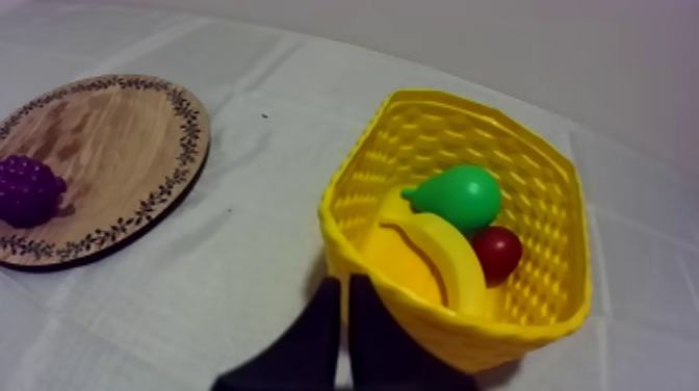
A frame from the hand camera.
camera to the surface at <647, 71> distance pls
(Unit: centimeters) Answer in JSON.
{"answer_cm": 50.5}
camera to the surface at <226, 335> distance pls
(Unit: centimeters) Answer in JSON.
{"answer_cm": 25.9}
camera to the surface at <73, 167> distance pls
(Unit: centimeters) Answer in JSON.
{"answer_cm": 33.2}
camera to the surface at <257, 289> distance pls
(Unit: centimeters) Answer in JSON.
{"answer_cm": 29.0}
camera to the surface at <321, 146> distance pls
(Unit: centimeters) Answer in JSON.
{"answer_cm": 42.1}
